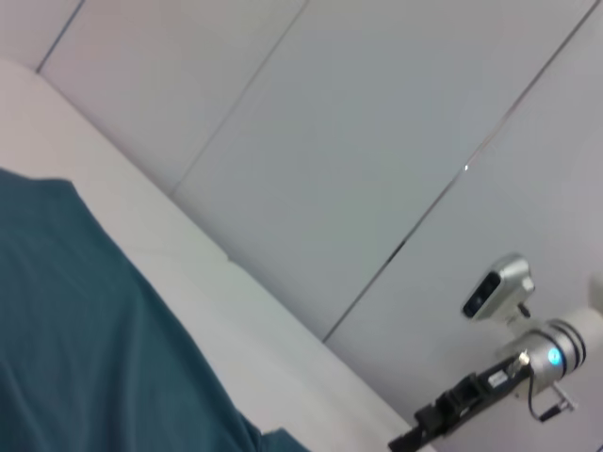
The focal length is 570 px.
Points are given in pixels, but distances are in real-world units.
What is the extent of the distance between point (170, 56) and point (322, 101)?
11.86 inches

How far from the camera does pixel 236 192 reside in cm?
97.6

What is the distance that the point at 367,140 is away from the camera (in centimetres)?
89.9

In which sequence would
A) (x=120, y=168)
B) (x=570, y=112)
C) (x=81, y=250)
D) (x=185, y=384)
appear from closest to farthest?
(x=185, y=384) < (x=81, y=250) < (x=570, y=112) < (x=120, y=168)

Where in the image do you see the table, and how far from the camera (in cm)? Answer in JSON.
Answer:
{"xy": [227, 312], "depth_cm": 72.6}

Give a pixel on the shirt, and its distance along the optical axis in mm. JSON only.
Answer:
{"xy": [86, 349], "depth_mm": 443}

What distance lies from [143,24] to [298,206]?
1.468ft

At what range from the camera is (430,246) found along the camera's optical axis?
86.2cm

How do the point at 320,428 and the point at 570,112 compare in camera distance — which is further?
the point at 570,112

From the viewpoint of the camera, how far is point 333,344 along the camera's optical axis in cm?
90.7

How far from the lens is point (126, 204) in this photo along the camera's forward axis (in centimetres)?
82.2

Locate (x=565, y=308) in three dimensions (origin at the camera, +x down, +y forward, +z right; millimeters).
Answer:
(107, 795, 371)

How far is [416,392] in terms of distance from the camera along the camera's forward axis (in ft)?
2.83

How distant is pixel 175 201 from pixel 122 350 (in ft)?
1.86

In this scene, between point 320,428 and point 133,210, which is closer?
point 320,428

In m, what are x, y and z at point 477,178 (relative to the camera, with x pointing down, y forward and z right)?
(-0.076, 0.842, 0.265)

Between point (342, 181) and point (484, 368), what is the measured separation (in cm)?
35.0

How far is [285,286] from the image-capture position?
0.94 meters

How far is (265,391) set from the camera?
60.2cm
